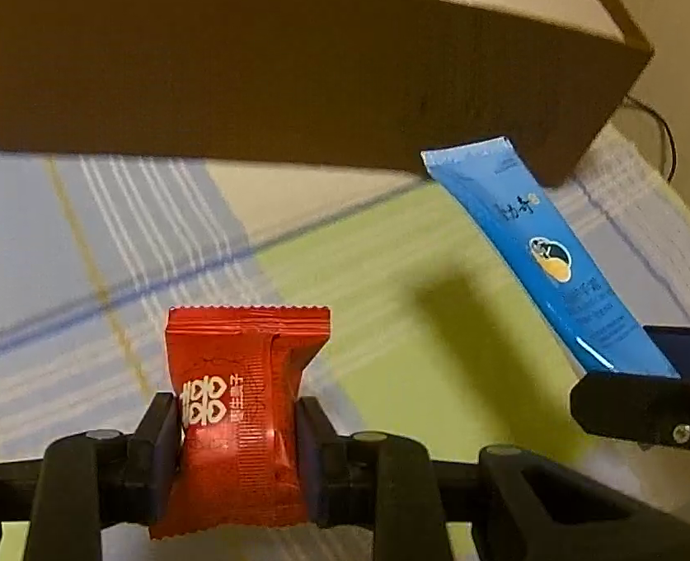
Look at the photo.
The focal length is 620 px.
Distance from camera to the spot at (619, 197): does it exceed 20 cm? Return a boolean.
true
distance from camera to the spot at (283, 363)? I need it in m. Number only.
0.155
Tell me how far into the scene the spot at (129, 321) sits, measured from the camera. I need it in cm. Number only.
26.2
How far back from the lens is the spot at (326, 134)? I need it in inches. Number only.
12.3
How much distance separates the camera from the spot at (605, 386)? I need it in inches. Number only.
6.4
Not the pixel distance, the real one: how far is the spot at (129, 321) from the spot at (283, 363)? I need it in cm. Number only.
13.3
